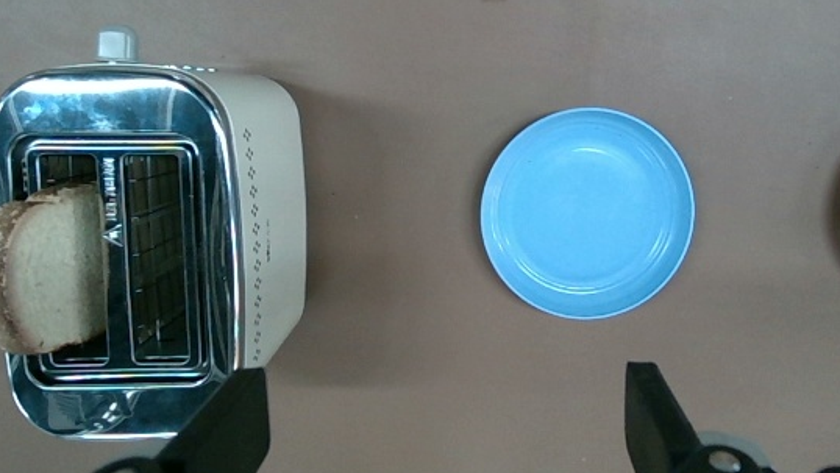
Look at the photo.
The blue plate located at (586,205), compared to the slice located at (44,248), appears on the right side in the image.
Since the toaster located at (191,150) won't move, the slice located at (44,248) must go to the right in the image to meet it.
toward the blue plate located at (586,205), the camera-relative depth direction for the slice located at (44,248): farther
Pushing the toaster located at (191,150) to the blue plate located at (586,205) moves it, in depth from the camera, farther
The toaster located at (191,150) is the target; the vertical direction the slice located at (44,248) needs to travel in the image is up.
